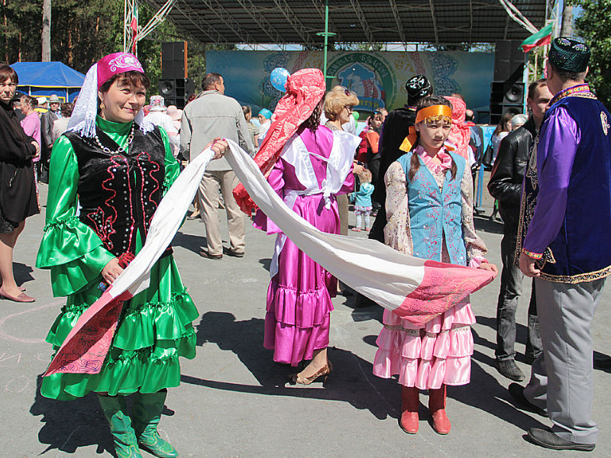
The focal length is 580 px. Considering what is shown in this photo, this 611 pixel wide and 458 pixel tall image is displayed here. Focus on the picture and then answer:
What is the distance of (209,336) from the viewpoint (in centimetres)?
467

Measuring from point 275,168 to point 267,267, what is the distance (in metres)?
3.10

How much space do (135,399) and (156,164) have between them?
47.6 inches

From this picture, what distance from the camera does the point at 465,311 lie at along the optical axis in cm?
325

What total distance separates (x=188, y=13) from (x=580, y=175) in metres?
28.9

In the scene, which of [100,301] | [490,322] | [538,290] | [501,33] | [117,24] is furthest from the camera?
[117,24]

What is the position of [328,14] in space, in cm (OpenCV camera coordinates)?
(112, -1031, 2771)

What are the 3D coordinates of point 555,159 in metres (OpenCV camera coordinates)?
(1.27, -0.35, 2.90)

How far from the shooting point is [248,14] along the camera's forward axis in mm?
28688

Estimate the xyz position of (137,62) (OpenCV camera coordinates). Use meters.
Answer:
(-0.82, -0.82, 2.82)

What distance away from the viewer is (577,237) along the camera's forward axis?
298cm

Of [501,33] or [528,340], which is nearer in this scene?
[528,340]

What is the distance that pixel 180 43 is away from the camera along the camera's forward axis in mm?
17996

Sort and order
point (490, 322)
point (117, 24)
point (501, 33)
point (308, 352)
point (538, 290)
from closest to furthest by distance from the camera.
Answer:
point (538, 290), point (308, 352), point (490, 322), point (501, 33), point (117, 24)

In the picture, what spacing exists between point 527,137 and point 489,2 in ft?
75.4

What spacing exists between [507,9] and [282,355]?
1943cm

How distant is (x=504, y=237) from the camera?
415 cm

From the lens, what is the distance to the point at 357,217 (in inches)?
362

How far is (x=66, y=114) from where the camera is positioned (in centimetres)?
1132

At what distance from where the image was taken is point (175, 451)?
2.98 meters

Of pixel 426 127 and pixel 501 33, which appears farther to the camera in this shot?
pixel 501 33

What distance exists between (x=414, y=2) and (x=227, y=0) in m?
8.72
